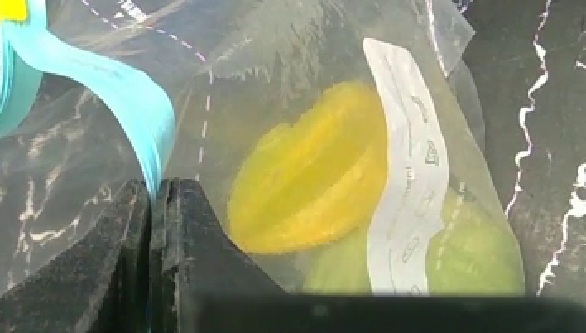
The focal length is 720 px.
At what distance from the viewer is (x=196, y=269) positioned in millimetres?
96

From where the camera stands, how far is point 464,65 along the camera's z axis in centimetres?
40.6

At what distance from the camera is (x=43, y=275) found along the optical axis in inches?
3.64

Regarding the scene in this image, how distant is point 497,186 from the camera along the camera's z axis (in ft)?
1.282

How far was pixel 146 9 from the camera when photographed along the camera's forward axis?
186 mm

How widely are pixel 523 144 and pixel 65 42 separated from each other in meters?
0.284

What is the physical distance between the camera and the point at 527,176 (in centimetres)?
38.7

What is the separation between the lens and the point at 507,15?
0.408 metres

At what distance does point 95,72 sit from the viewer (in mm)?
150

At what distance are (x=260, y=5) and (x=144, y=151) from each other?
0.087 metres

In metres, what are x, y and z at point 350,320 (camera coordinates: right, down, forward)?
(0.003, 0.007, 0.035)

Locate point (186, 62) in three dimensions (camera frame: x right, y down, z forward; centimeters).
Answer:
(-2.7, -2.7, 17.9)

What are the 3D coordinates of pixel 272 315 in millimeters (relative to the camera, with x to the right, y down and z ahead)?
(-1, 7, 36)

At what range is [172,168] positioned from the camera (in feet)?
0.517
